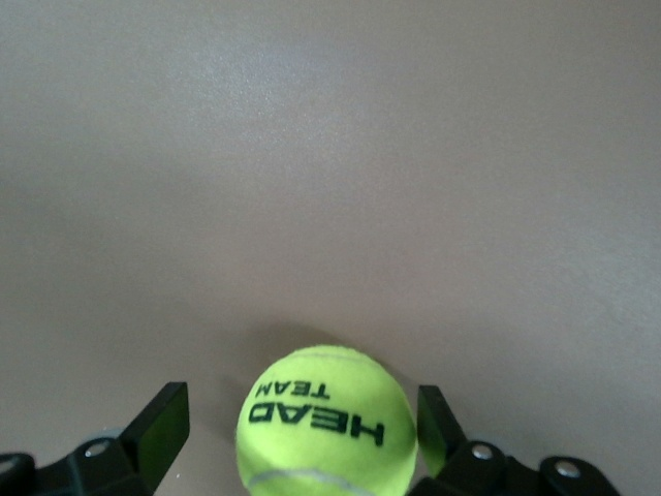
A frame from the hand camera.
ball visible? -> Yes
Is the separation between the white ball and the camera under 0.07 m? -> This photo doesn't show any white ball.
